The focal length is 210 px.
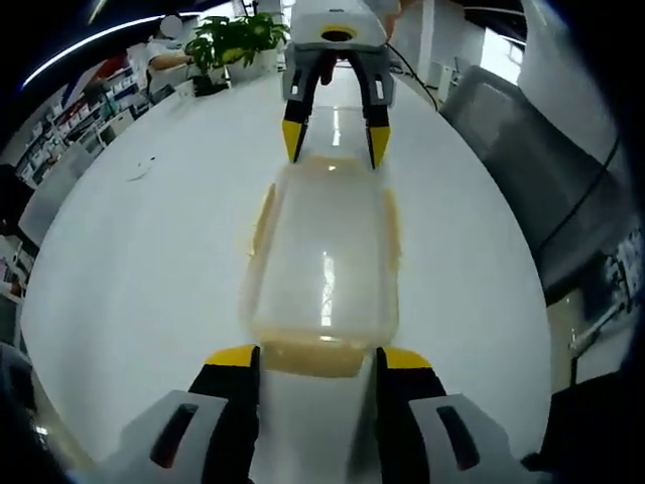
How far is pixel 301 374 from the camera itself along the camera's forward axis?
12.2cm

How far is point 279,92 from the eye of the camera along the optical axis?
0.42 metres

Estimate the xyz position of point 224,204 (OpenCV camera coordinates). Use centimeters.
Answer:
(-10.0, -4.8, 20.5)

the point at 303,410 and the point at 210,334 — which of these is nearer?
the point at 303,410

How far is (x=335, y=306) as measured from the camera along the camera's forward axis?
0.14 m

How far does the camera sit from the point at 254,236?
7.01 inches

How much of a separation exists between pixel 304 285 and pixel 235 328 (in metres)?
0.06

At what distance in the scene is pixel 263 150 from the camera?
256 millimetres

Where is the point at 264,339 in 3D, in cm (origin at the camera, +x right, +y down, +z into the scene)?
(-3.7, 6.0, 13.1)

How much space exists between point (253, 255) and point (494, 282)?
22.1cm

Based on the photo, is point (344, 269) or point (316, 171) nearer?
point (344, 269)

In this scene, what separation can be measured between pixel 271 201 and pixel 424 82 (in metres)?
4.95

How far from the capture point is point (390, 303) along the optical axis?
0.471ft

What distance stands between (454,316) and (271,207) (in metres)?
0.19

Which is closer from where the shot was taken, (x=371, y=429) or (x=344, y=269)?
(x=371, y=429)

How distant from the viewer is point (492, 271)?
0.15 m

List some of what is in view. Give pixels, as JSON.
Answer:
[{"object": "white table", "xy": [131, 273]}, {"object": "clear plastic container", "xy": [323, 267]}]

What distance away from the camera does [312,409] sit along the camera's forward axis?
10.9cm
